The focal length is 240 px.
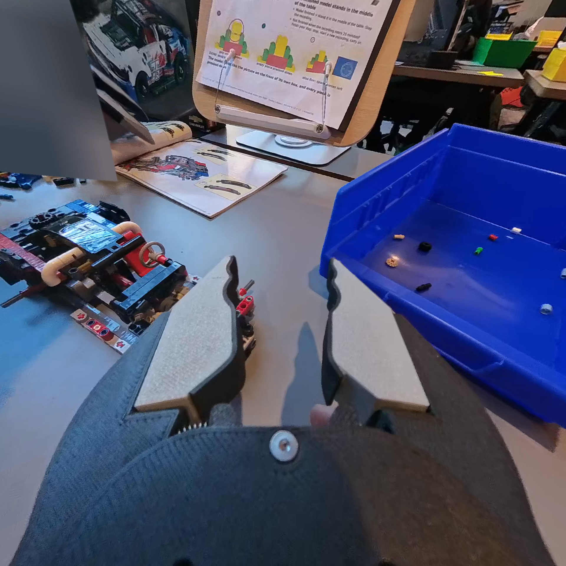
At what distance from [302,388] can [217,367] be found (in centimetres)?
12.7

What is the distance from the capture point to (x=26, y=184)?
0.35 metres

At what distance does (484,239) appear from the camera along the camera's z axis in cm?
31.2

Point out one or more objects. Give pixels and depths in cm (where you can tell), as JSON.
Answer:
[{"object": "partly built car model", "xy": [92, 260]}, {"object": "grey table", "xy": [275, 220], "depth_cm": 32.9}, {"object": "blue bin", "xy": [459, 251], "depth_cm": 29.4}, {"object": "printed sheet", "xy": [291, 61], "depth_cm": 37.6}]

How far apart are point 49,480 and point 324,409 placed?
15.2 cm

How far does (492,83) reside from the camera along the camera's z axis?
107.0 cm

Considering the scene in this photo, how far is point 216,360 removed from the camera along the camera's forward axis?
7.2cm

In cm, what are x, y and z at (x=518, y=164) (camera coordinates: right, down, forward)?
(29.0, -14.6, 29.3)

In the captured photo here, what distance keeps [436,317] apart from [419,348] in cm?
10.9

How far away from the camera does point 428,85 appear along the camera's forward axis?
124.2 cm

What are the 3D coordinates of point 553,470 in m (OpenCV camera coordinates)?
(0.172, 0.119, 0.151)

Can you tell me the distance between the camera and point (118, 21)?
0.50 metres

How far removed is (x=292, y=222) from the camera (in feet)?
1.07

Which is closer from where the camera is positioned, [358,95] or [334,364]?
[334,364]

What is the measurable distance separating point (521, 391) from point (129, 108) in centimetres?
63.2

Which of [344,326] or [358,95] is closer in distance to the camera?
[344,326]

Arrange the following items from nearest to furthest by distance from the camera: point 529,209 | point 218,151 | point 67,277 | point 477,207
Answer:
point 67,277 → point 529,209 → point 477,207 → point 218,151

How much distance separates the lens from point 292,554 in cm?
3.7
